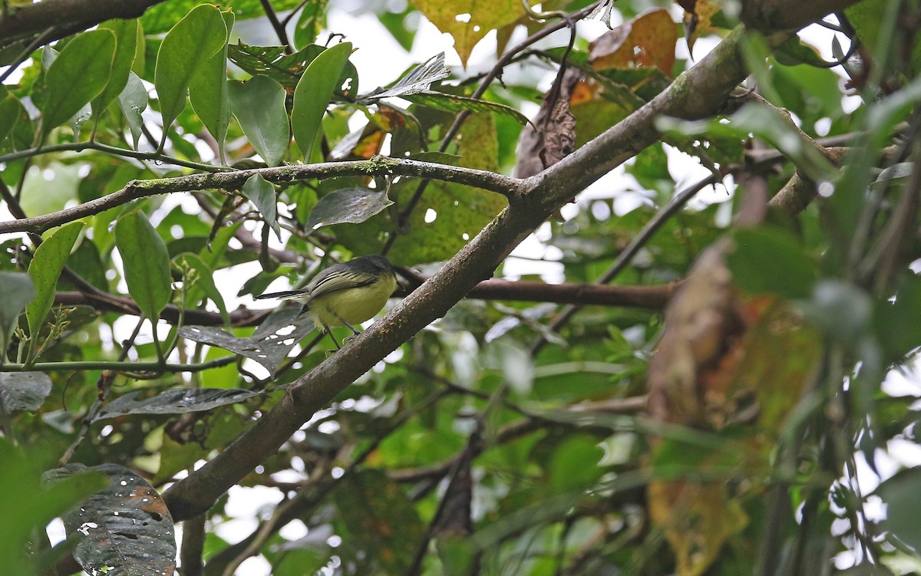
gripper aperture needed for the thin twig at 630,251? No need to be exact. 1 centimeter
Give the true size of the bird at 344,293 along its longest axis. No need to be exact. 10 centimeters
